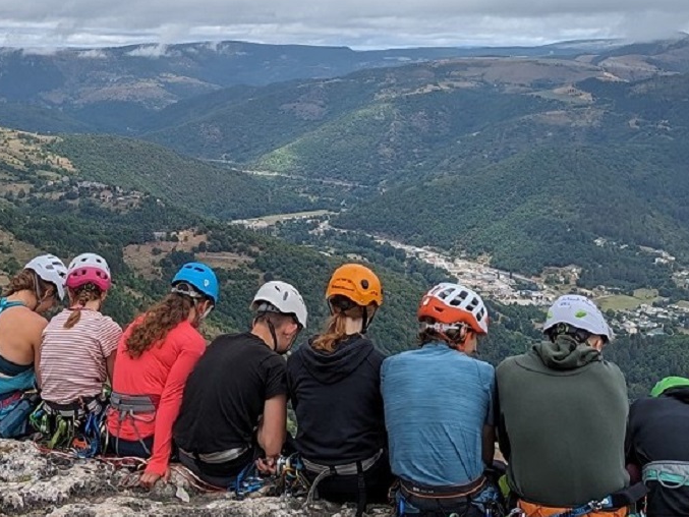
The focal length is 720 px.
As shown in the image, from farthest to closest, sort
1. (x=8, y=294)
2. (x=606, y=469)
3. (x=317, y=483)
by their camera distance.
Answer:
(x=8, y=294) → (x=317, y=483) → (x=606, y=469)

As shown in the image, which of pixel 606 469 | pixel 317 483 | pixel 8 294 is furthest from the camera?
pixel 8 294

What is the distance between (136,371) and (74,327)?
1311mm

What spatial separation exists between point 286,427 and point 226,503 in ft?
3.38

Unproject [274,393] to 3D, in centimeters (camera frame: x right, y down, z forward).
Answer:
(-76, 144, 777)

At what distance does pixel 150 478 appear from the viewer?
7.81 metres

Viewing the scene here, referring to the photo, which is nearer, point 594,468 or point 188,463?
point 594,468

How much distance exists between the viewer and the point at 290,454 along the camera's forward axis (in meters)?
8.07

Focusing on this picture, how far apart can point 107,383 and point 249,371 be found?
290cm

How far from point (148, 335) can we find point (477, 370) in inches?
143

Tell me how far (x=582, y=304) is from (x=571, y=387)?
1193 millimetres

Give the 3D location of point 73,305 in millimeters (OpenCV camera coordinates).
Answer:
(-3524, 622, 9220)

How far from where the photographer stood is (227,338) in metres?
8.04

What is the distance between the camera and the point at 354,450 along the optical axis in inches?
295

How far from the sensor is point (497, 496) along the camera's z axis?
7.00m

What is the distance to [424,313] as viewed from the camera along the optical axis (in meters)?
7.31

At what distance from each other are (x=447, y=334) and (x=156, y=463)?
3495 mm

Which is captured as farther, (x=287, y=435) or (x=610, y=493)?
(x=287, y=435)

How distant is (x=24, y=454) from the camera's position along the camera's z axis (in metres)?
8.36

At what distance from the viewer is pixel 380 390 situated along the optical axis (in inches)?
289

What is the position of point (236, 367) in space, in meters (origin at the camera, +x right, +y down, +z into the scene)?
(-1.17, 1.18, 7.77)

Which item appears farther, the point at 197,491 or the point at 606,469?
the point at 197,491

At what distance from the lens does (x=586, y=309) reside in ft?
24.1
